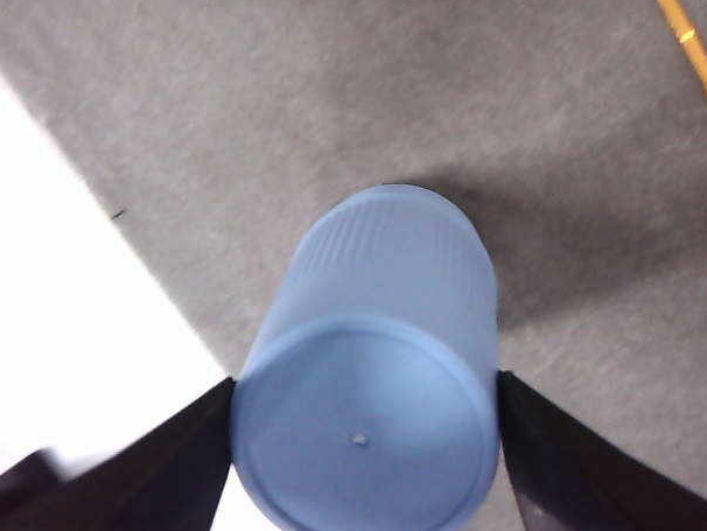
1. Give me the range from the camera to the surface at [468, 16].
8.6 in
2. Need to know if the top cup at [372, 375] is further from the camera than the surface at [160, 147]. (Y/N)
N
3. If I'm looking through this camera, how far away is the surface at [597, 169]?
8.8 in
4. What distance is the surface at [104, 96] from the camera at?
10.1 in
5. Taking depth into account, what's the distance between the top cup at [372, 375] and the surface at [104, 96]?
8.7 in
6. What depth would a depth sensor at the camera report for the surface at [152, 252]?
10.7 in
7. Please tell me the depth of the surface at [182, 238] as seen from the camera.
10.5 in
